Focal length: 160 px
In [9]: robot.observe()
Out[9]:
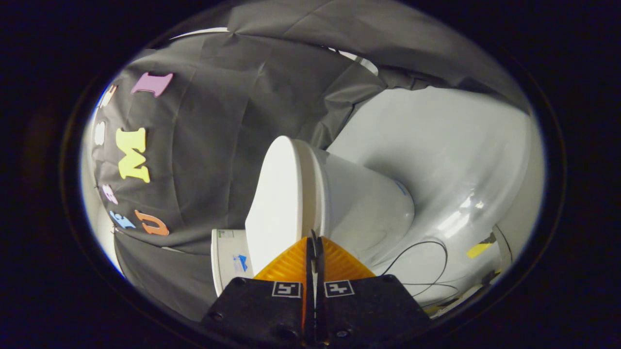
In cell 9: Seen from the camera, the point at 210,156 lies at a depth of 66.7 centimeters.
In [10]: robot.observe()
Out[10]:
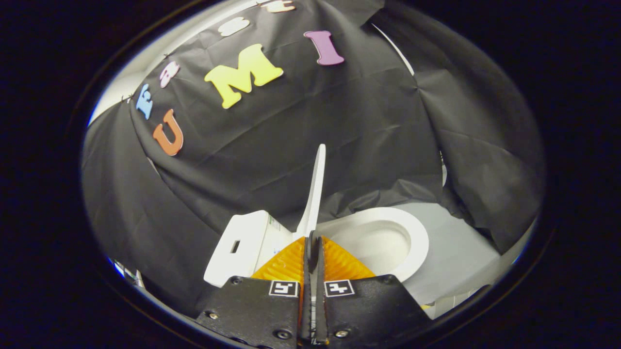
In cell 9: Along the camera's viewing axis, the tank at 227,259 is 40.0 centimeters out.
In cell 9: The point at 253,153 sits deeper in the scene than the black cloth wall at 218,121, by 21.0 centimeters.
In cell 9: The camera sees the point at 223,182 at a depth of 78.8 centimeters.
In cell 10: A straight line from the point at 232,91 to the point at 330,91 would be 46.2 centimeters long.
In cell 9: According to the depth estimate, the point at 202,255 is 89.2 centimeters from the camera.
